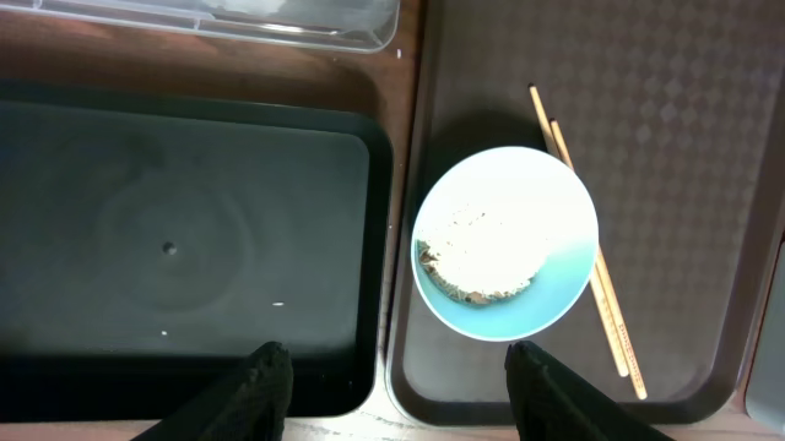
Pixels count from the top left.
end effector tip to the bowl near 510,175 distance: 193 mm.
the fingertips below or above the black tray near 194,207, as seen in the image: Below.
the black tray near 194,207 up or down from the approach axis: Down.
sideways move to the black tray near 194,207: 127 mm left.
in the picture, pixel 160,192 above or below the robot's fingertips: Above.
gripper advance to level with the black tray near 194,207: 159 mm.
